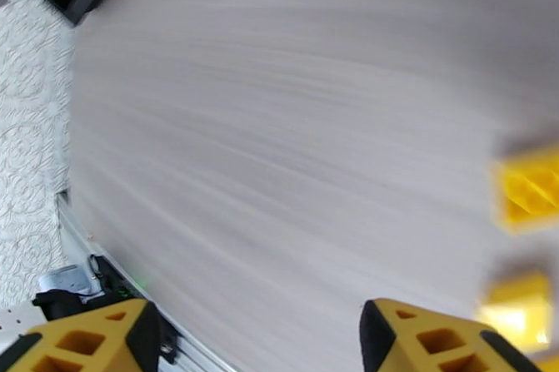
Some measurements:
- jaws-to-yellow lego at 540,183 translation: right by 13 cm, then up by 1 cm, then forward by 5 cm
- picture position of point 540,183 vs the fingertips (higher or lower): higher
